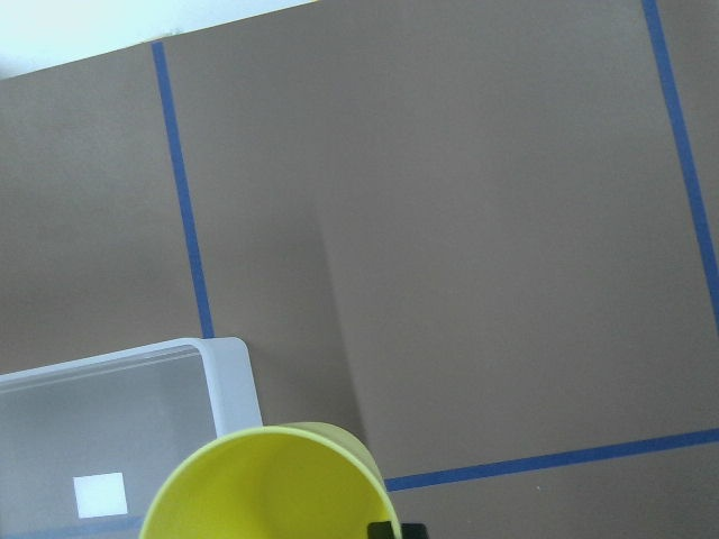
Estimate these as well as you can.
- point column 664, row 165 z distance from camera: 40.5 cm.
- point column 2, row 416 camera range: 45.4 cm.
- point column 1, row 124 range from camera: 46.4 cm.
- point column 597, row 439 distance to camera: 40.4 cm.
